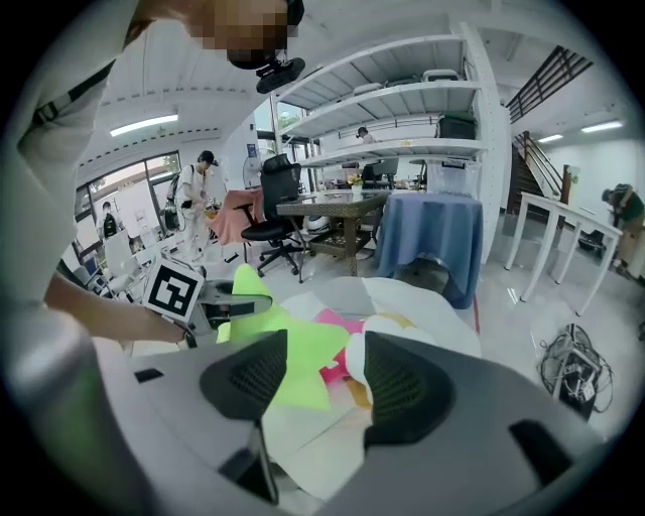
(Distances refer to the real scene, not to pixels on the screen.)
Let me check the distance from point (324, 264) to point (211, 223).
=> about 148 cm
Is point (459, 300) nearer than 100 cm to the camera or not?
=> yep
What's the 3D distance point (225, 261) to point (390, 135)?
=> about 665 cm
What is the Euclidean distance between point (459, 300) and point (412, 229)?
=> about 48 cm
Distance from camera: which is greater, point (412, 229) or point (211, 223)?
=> point (211, 223)
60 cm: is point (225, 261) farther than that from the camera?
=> yep
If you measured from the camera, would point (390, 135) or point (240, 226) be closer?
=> point (240, 226)
